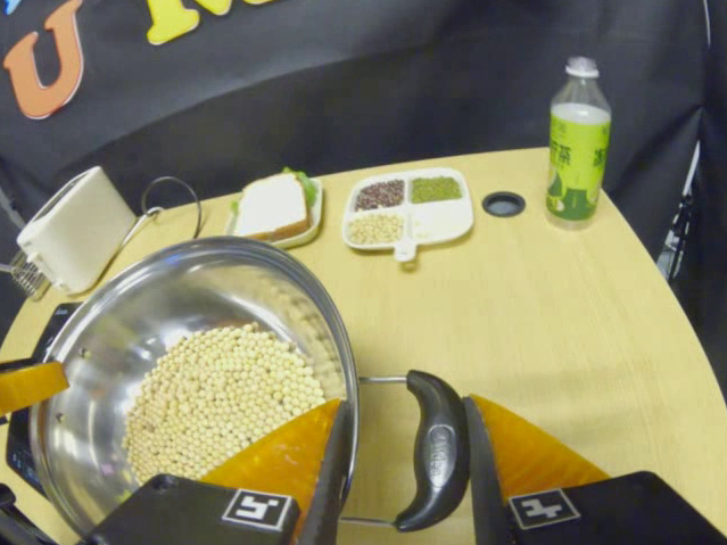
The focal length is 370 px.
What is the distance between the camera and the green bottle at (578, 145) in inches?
11.0 in
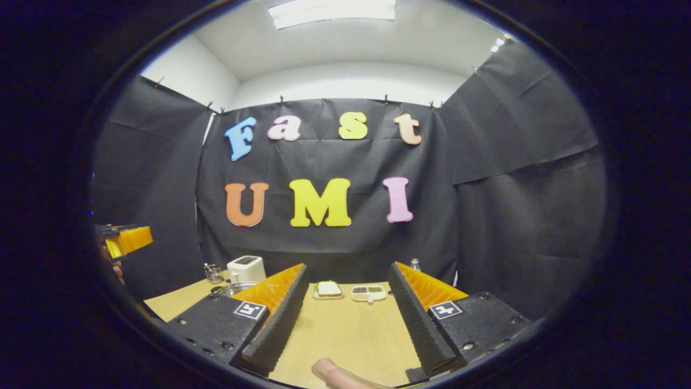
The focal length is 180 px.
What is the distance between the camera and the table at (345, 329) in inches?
16.7 in
